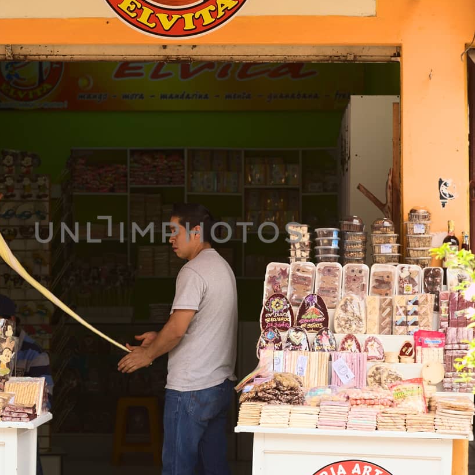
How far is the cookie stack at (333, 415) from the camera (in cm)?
519.1
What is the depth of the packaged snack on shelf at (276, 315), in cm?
568.0
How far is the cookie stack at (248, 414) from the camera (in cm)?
521.5
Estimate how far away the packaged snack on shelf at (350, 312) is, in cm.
566.4
